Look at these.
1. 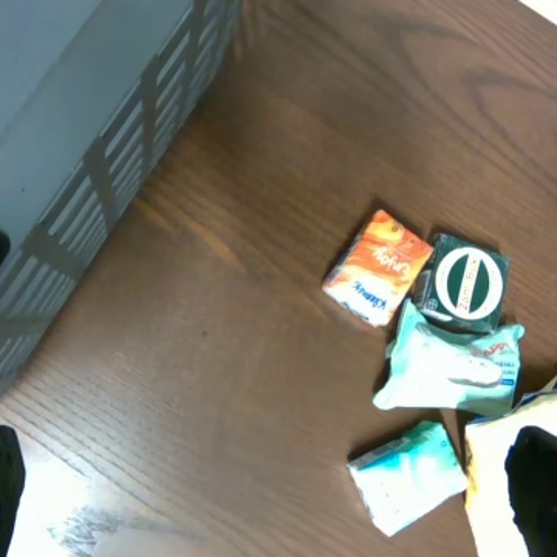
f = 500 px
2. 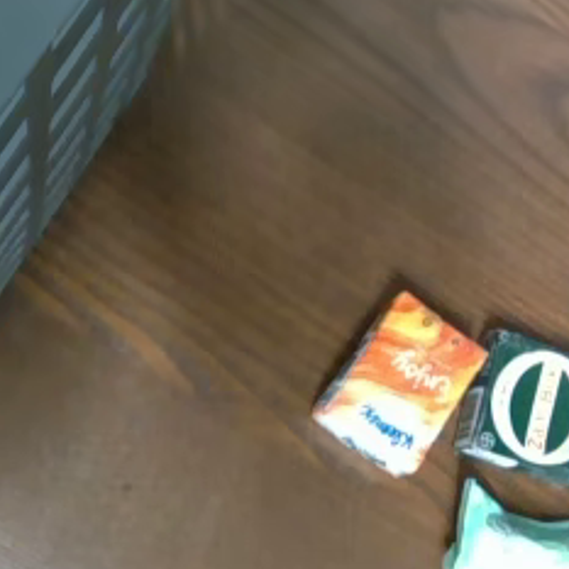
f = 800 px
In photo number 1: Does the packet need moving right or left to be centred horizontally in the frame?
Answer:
Left.
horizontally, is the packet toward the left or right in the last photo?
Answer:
Right.
